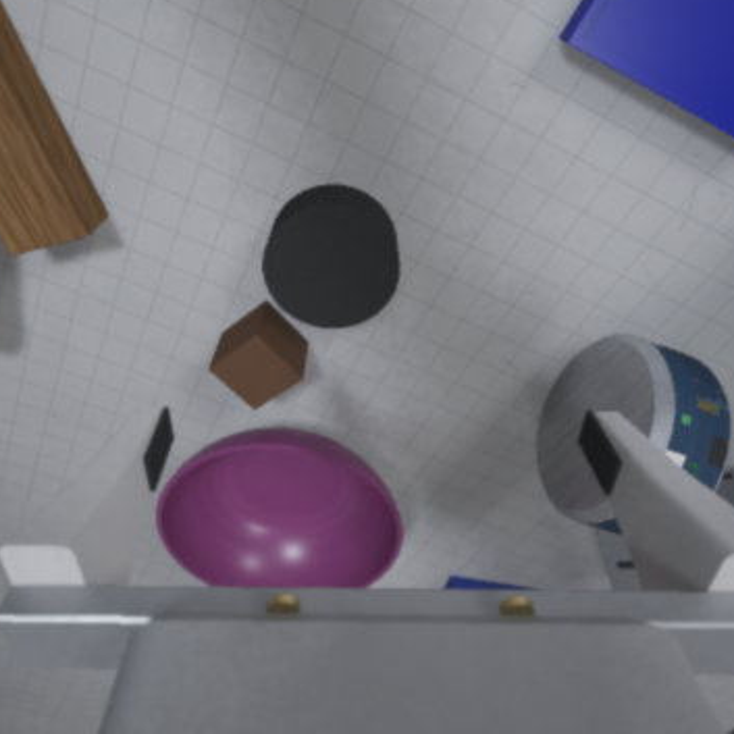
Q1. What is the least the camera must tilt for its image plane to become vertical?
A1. 53 degrees.

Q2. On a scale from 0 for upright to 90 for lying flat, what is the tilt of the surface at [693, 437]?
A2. 48 degrees.

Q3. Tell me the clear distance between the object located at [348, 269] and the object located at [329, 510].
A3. 2.3 in.

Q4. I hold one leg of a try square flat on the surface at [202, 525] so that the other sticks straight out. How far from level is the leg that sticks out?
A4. 37 degrees.

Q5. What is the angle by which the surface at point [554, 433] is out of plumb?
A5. 0 degrees.

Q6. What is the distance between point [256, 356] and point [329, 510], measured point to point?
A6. 5.5 in.

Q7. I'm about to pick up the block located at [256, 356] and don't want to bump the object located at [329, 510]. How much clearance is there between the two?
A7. 0.5 in.

